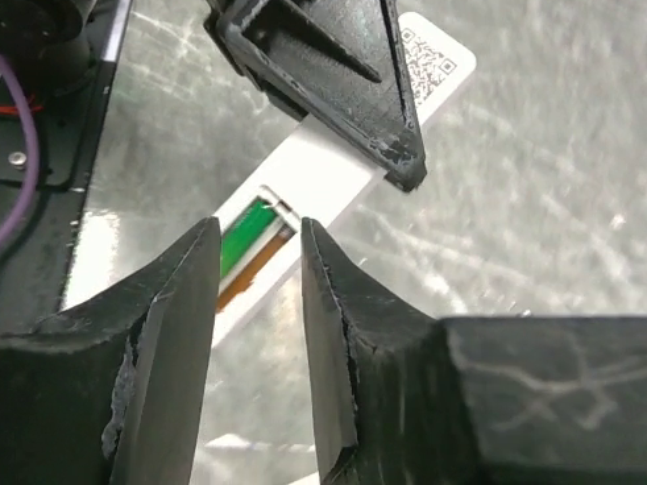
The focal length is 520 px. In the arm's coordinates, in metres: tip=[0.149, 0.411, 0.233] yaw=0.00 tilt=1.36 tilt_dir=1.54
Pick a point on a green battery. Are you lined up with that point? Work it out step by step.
Green battery: at (248, 228)
Going straight down, the gripper lands at: (244, 278)
Error right in the image ~ 0.001 m
Error up in the image ~ 0.018 m
Image right, in the arm's axes = (cos(yaw), sin(yaw)) = (cos(0.00), sin(0.00)) = (1.000, 0.000)
Image up, in the arm's axes = (-sin(yaw), cos(yaw)) = (0.000, 1.000)
Move = error right * image right + error up * image up = 0.001 * (1.000, 0.000) + 0.018 * (0.000, 1.000) = (0.001, 0.018) m
Goal = tip + move = (0.149, 0.411) + (0.001, 0.018) = (0.150, 0.429) m
Distance to move = sqrt(0.001**2 + 0.018**2) = 0.018 m
Lined up (within 0.02 m)? 0.018 < 0.02, so yes
